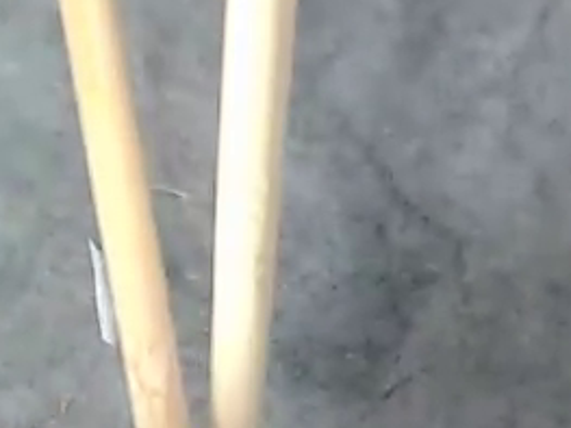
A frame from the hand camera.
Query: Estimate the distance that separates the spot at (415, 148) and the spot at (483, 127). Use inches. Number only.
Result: 0.4
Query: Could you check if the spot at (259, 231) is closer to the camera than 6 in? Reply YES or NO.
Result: YES.
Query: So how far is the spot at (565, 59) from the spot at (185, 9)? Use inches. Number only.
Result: 2.0
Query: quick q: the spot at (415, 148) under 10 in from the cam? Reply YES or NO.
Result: YES.
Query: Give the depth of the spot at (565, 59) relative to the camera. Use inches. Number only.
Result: 5.4
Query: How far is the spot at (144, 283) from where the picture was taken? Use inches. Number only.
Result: 4.4
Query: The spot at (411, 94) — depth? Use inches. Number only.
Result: 5.4
